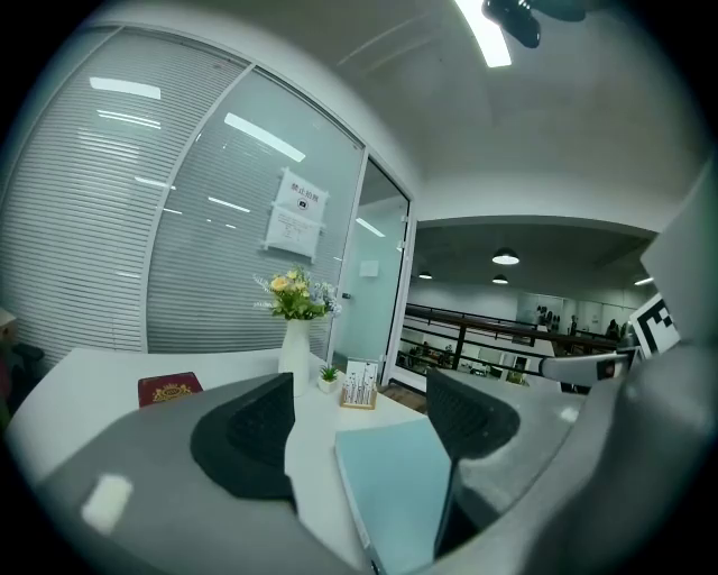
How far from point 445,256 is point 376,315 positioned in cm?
413.4

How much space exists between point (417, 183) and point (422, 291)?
4494mm

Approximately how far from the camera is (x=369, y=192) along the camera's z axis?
155.5 centimetres

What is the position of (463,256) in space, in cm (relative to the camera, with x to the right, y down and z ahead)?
(319.9, -102.5, 470.8)

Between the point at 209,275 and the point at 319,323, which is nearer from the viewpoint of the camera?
the point at 209,275

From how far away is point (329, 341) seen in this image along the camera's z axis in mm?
1176

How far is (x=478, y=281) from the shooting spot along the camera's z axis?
15.528ft

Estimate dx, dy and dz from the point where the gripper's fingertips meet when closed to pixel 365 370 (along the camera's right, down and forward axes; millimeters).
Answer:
(6, 175, 346)

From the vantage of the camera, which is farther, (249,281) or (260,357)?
(249,281)

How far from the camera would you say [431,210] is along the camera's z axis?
74.38 inches

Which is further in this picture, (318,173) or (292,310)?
(318,173)

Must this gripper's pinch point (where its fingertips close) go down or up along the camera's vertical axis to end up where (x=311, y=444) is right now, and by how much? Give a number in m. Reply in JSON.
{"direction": "down", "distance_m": 0.266}

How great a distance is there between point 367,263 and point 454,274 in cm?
425.6

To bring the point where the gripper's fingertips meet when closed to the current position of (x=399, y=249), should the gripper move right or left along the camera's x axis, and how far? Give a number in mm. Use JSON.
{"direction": "right", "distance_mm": 452}

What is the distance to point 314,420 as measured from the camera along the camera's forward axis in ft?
1.132

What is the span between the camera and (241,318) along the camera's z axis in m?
0.757

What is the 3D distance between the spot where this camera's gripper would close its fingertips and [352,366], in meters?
0.382

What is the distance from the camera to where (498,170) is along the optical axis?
137.0 cm

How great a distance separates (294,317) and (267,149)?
3.086ft

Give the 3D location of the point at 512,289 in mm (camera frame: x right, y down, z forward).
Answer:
(4733, -20, 4243)

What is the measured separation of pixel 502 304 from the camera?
14.462ft

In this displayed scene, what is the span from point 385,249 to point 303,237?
1257mm

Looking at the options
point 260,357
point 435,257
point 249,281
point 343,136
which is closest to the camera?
point 260,357

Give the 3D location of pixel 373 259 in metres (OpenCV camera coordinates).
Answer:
(0.163, -0.376, 2.108)

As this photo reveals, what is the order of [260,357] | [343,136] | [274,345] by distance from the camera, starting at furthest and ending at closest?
[343,136] > [274,345] > [260,357]

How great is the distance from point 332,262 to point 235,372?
0.864m

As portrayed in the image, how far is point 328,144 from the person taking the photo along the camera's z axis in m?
0.963
